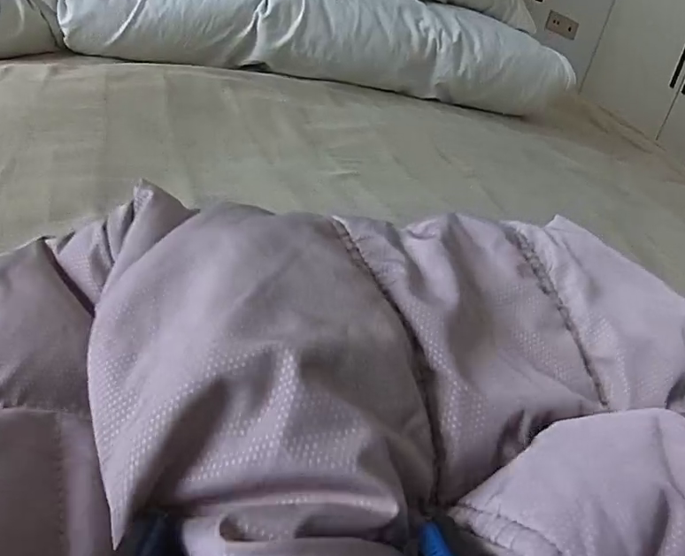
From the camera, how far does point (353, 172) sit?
0.420 metres

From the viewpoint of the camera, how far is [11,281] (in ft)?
0.533

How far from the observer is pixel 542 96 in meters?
0.753

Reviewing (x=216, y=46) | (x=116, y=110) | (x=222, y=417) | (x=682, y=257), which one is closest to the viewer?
(x=222, y=417)

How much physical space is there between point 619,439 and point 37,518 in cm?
13.4

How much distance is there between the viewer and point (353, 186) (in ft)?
1.306

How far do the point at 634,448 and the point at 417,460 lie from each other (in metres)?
0.054

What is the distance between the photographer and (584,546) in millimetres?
89

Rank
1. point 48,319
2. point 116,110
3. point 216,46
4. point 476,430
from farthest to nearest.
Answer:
1. point 216,46
2. point 116,110
3. point 48,319
4. point 476,430

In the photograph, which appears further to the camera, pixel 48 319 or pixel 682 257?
pixel 682 257

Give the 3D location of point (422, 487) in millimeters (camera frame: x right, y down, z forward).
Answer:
(18, 44, 108)

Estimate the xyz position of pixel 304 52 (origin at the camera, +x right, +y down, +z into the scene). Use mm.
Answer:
(-41, -282, 632)

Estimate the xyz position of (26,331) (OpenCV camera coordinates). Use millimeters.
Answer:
(-97, 13, 147)

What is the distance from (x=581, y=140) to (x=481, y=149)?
35.7cm

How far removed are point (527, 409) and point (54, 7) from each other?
0.666 meters

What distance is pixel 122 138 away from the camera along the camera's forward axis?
368 millimetres

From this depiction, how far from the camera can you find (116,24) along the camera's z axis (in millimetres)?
552

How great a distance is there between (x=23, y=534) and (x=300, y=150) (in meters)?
0.378

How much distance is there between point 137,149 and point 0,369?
255 mm

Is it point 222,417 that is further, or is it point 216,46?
point 216,46

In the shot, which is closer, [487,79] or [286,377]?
[286,377]

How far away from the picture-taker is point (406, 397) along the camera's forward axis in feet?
0.394

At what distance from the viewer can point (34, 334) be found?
14.8 centimetres
